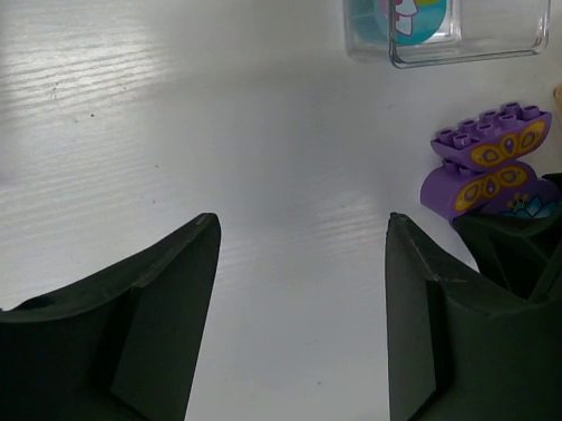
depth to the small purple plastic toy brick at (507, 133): 248 mm
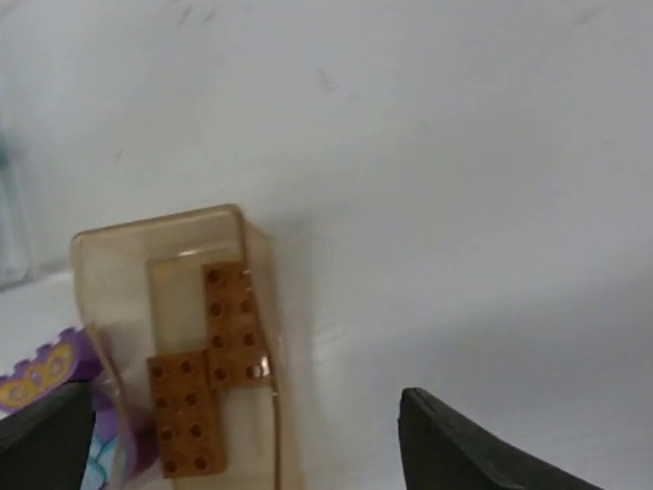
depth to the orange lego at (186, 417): 315 mm
